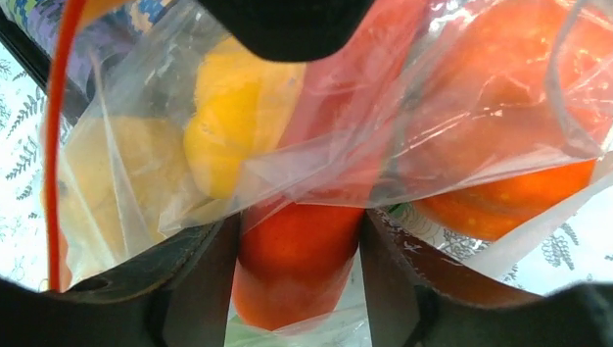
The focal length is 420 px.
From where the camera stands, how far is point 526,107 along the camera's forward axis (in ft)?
0.417

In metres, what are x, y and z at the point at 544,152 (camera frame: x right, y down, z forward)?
(0.073, -0.007, 0.129)

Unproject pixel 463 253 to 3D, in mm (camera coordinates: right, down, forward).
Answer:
(70, 35, 188)

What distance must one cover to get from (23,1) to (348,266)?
0.238 m

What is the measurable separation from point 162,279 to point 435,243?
0.143m

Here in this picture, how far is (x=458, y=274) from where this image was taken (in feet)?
0.273

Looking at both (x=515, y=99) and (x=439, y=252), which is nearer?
(x=439, y=252)

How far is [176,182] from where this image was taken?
157mm

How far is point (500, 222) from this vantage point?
0.476 ft

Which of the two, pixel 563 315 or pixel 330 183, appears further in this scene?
pixel 330 183

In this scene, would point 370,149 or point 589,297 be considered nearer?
point 589,297

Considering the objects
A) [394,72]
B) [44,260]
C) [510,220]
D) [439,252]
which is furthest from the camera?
[44,260]

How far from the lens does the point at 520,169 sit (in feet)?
0.421

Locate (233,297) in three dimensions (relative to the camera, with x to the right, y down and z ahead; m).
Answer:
(-0.026, 0.043, 0.149)

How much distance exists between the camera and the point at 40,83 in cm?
23.8

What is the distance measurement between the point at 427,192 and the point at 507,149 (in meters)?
0.028

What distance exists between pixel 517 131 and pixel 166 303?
0.362 ft

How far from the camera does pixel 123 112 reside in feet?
0.519

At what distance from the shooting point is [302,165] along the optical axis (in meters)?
0.125

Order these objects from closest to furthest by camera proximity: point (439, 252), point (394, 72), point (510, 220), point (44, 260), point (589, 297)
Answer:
1. point (589, 297)
2. point (439, 252)
3. point (394, 72)
4. point (510, 220)
5. point (44, 260)

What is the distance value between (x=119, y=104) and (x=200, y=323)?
0.326 ft

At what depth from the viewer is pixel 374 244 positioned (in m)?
0.116

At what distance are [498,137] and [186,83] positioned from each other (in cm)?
11.1
